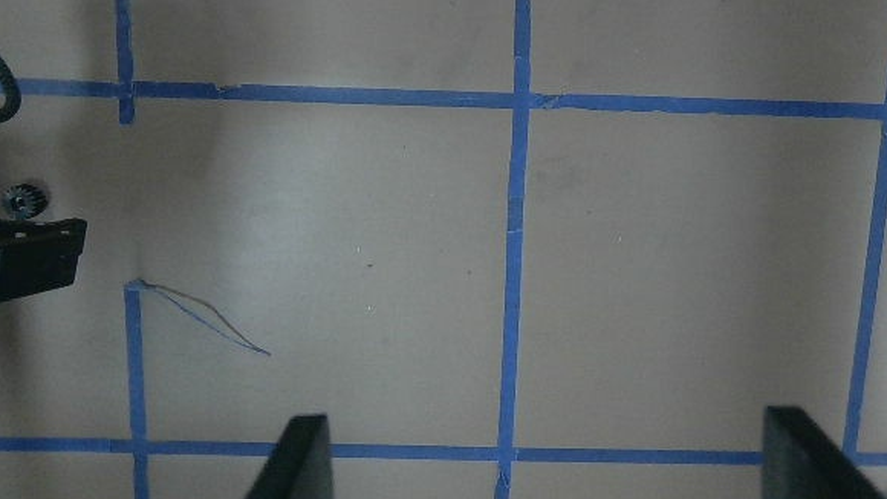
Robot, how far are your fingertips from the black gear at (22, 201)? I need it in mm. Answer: Approximately 423 mm
